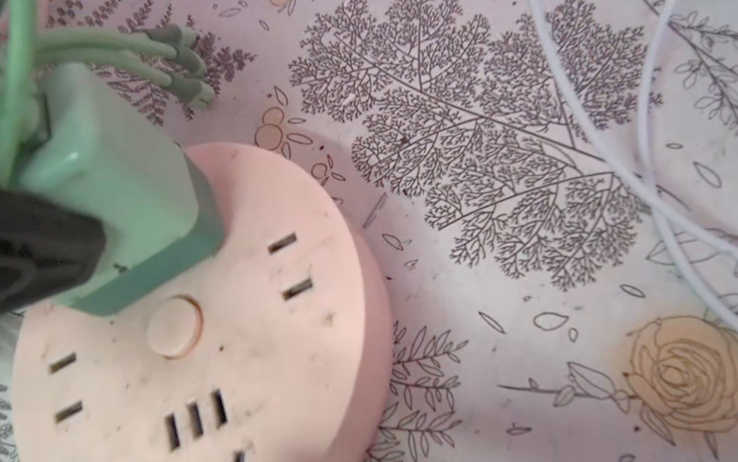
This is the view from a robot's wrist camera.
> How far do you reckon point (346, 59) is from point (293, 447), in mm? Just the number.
124
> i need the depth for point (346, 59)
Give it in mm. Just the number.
182
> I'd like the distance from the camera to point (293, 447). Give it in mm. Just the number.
110
